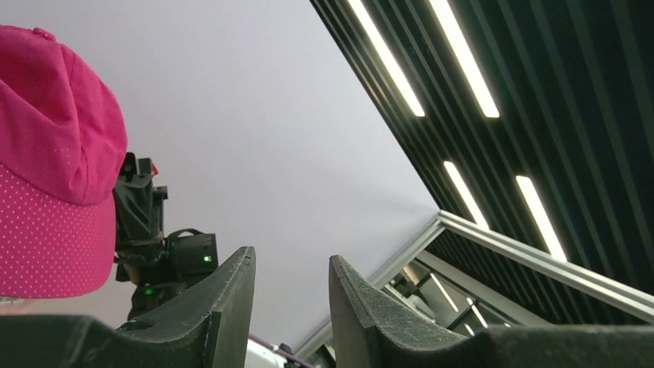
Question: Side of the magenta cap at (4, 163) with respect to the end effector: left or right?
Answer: Left

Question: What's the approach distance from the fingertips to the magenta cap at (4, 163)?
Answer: 3.2 inches

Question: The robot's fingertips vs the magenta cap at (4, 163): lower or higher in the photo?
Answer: Lower

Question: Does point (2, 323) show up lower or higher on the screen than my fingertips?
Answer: Lower

